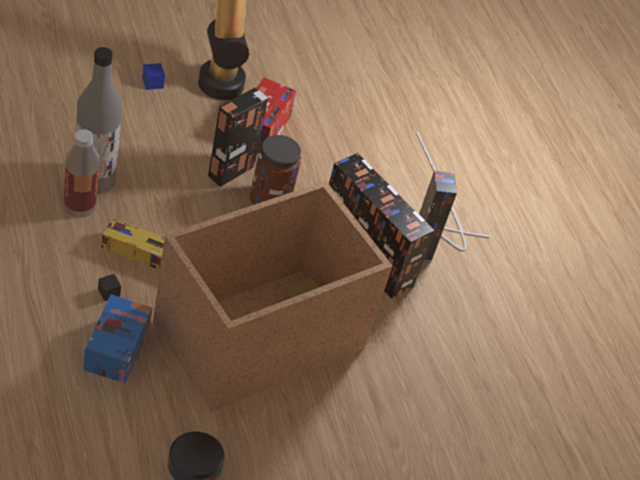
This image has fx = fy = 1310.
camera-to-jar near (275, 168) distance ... 2.31 meters.
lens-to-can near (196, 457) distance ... 1.99 meters.
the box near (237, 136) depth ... 2.35 meters.
